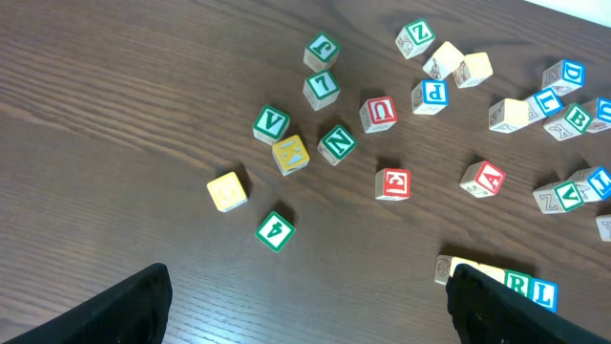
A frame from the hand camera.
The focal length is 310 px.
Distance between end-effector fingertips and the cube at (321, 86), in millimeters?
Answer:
277
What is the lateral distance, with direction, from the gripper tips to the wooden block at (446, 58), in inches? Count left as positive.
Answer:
-6.4
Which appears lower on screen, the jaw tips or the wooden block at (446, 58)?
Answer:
the jaw tips
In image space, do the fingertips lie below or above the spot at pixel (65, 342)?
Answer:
above
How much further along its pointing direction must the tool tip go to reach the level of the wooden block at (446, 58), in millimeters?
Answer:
316
